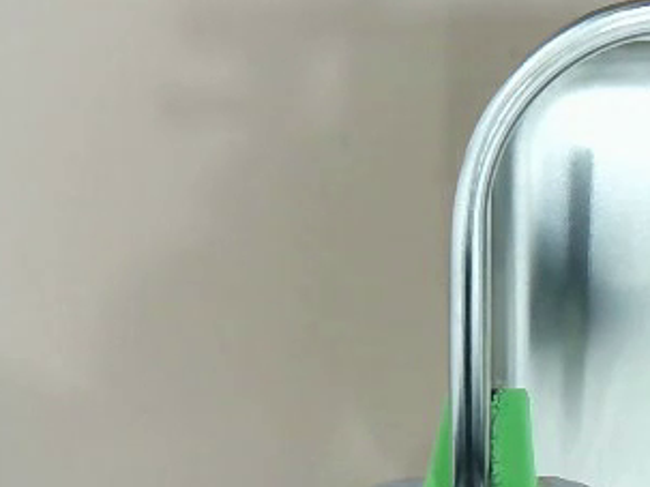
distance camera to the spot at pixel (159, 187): 329 mm.
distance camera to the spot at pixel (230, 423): 345 mm.
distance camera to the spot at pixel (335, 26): 305 mm.
